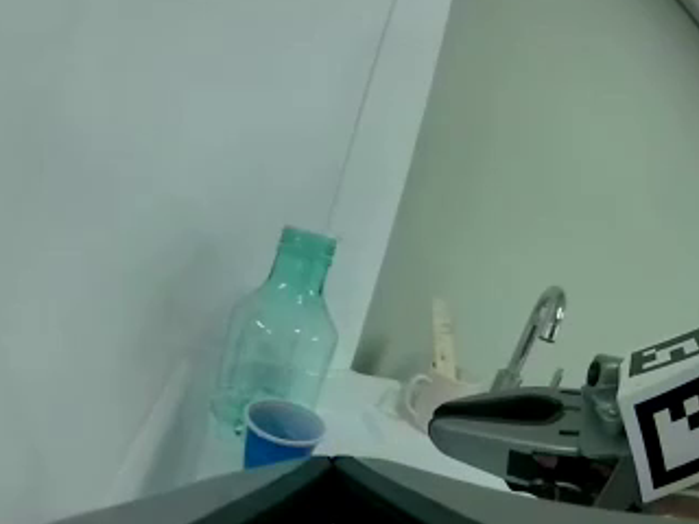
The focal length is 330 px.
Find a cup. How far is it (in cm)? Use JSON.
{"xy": [287, 444], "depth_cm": 25.4}
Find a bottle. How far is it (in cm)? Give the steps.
Position in the image: (280, 339)
Opposite edges: (230, 321), (335, 348)
Apparent span = √((335 - 230)² + (348 - 321)²) = 108 px
Physical span ≈ 12.2 cm
Distance = focal length · physical span / apparent span = 330 · 12.2 / 108 = 37.3 cm
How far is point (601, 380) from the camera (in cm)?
17.5
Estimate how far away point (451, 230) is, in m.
0.665
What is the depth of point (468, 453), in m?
0.179
